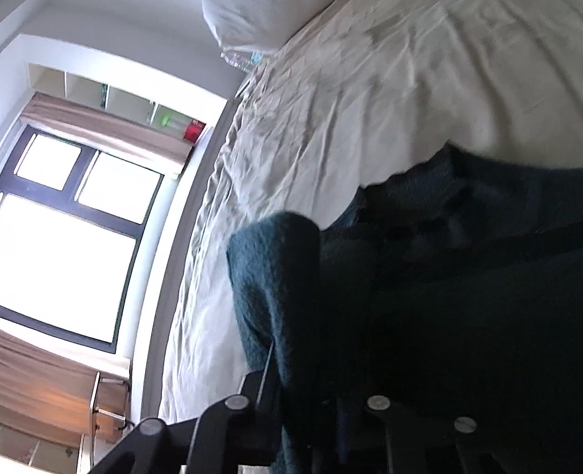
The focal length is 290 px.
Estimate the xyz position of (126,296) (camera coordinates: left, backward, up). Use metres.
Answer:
(1.310, -1.978, -0.426)

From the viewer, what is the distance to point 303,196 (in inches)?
13.33

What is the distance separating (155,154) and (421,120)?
2354 millimetres

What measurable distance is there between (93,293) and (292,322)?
2386 mm

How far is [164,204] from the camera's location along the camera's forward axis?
226.0 cm

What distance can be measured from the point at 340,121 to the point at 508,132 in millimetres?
222

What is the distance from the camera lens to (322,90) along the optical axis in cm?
42.1

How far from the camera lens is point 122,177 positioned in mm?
2157

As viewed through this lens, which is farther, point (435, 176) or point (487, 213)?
point (435, 176)

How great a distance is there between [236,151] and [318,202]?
0.445 meters

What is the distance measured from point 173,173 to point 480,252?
251.5cm

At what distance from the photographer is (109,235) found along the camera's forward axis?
2027 mm

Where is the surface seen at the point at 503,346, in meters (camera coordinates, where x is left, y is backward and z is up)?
(-0.096, -0.097, -0.047)

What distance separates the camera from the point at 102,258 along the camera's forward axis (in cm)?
195.9

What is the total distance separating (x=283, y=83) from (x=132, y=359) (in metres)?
2.069

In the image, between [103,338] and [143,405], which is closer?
[143,405]

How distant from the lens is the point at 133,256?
211.1cm

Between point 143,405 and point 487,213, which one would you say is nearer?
point 487,213

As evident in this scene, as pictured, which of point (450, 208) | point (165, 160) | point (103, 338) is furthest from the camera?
point (165, 160)

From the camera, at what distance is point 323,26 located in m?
0.606

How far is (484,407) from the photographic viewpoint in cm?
9.2

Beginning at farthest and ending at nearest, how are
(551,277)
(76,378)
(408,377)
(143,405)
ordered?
(76,378)
(143,405)
(408,377)
(551,277)

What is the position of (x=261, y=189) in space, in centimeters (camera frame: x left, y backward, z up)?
(4.8, -45.8, 7.6)
